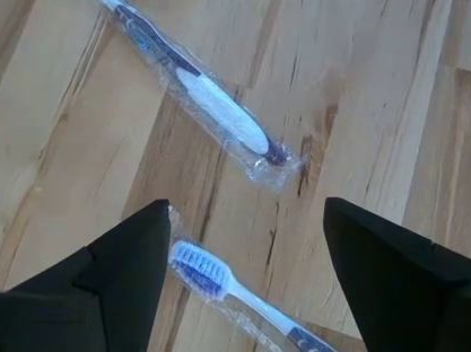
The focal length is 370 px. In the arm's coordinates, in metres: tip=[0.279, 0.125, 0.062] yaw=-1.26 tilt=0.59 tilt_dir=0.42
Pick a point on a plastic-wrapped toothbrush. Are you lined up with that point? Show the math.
Plastic-wrapped toothbrush: at (270, 164)
Where the gripper would land: (252, 219)
Gap right in the picture ≈ 0.010 m
Gap up in the picture ≈ 0.026 m
Picture right, in the arm's axes = (cos(yaw), sin(yaw)) = (cos(-1.26), sin(-1.26)) = (0.306, -0.952)
Picture up, in the arm's axes = (-sin(yaw), cos(yaw)) = (0.952, 0.306)
Move = gap right * picture right + gap up * picture up = 0.010 * (0.306, -0.952) + 0.026 * (0.952, 0.306) = (0.028, -0.002) m
Goal = tip + move = (0.279, 0.125) + (0.028, -0.002) = (0.307, 0.123) m
Length of the move = sqrt(0.028^2 + (-0.002)^2) = 0.028 m
Lined up (within 0.02 m)? 0.028 >= 0.02, so no
